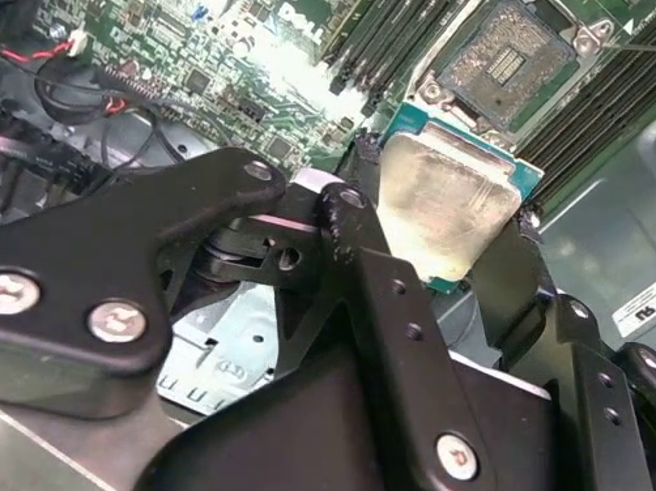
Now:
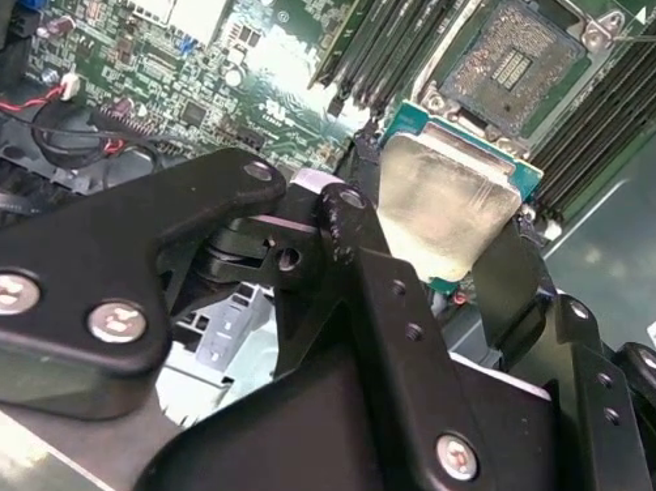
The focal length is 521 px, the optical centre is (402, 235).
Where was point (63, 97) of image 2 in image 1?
[69, 53]
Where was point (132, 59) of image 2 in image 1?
[142, 22]
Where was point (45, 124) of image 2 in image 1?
[49, 77]
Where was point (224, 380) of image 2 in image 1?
[207, 342]
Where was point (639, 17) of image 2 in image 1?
[627, 28]
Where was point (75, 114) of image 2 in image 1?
[78, 71]
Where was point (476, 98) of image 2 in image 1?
[470, 90]
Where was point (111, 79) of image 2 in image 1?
[119, 40]
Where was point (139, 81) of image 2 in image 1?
[146, 45]
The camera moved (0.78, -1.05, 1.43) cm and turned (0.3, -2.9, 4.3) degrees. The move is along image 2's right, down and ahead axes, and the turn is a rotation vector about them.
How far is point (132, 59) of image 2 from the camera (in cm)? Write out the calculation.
Match in image 1: (142, 22)
Lens distortion: small
With the camera's turn undone = (142, 22) rotated by (-0.3, 2.9, -4.3) degrees = (160, 49)
Shift in x = 160 − 132 = 28 px
Pixels from centre = 160 − 402 = -242 px
Depth = (focal length × move right − pixels from centre × move ahead) ÷ shift = (521 × 0.78 − (-242) × 1.43) ÷ 28 = (406.38 − (-346.06)) ÷ 28 = 752.44 ÷ 28 = 26.9 cm
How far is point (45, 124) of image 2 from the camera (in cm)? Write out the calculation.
Match in image 1: (49, 77)
Lens distortion: small
With the camera's turn undone = (49, 77) rotated by (-0.3, 2.9, -4.3) degrees = (76, 110)
Shift in x = 76 − 45 = 31 px
Pixels from centre = 76 − 402 = -326 px
Depth = (focal length × move right − pixels from centre × move ahead) ÷ shift = (521 × 0.78 − (-326) × 1.43) ÷ 31 = (406.38 − (-466.18)) ÷ 31 = 872.56 ÷ 31 = 28.1 cm
